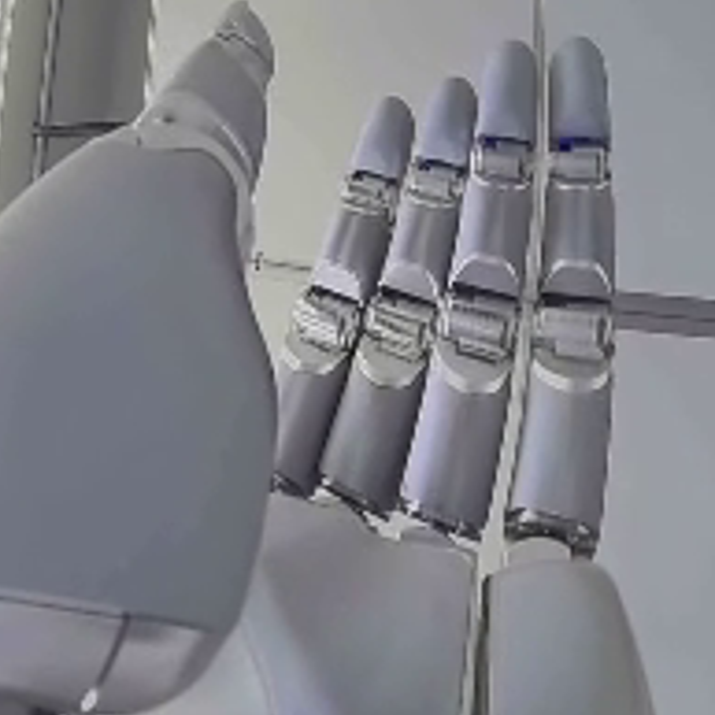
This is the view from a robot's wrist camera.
Please tell me the depth of the point at (283,175) as seen from the camera. Use centimetres. Return JSON. -> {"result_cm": 98}
Please tell me the depth of the point at (298,24) as seen from the camera. Use centimetres. Return JSON. -> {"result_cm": 90}
When you look at this picture and think about how far things are from the camera, which would you say is nearer, the point at (27,112) or the point at (650,301)? Return JSON. -> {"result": "point at (650,301)"}
Which is closer to where the photo was taken from, the point at (12,38) or the point at (309,35)? Return JSON. -> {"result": "point at (309,35)"}
What's the range from the camera to the point at (79,90) in centimetres? Return JSON. -> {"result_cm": 142}
